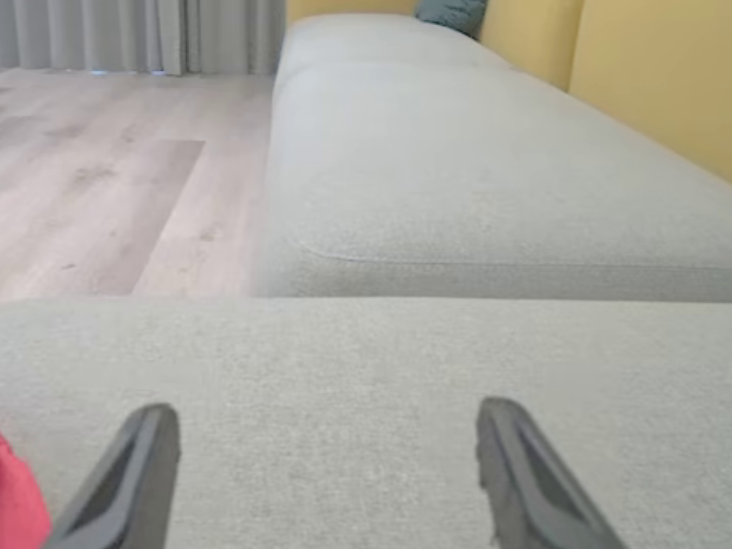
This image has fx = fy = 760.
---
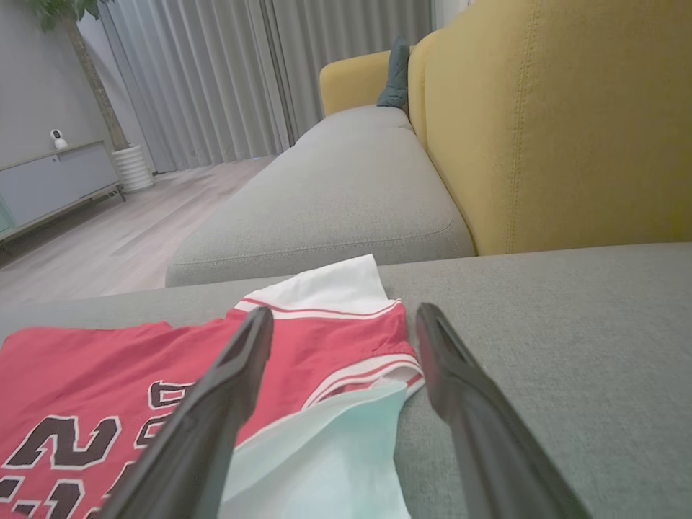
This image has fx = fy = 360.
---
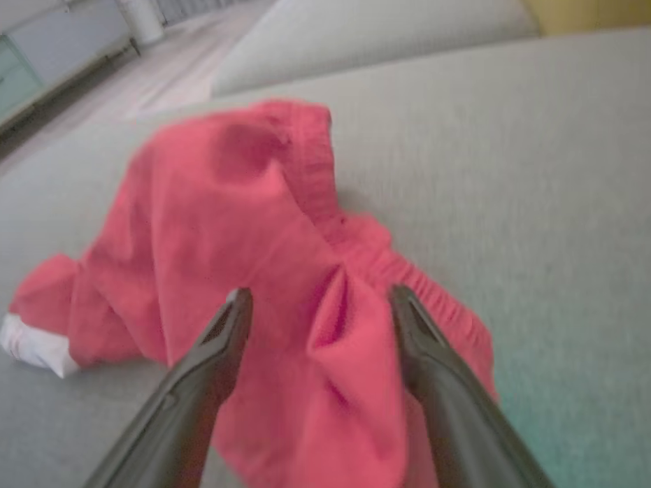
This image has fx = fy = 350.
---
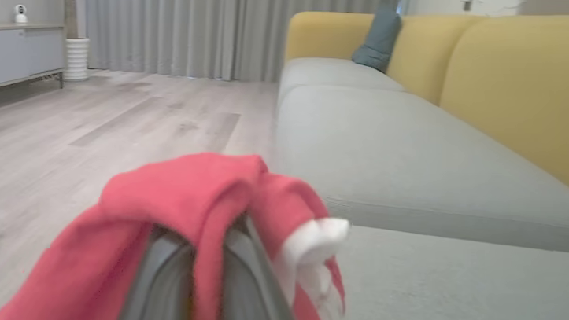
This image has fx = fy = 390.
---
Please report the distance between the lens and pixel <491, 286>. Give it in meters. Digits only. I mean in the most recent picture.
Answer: 0.43
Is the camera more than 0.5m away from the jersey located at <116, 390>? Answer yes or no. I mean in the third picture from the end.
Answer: No
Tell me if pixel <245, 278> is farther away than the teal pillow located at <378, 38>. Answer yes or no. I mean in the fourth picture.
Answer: No
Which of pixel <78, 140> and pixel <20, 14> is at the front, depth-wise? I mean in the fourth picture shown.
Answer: pixel <78, 140>
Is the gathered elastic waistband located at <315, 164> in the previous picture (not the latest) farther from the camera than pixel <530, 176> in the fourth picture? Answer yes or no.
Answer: No
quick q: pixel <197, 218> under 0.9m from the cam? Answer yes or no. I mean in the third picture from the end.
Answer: No
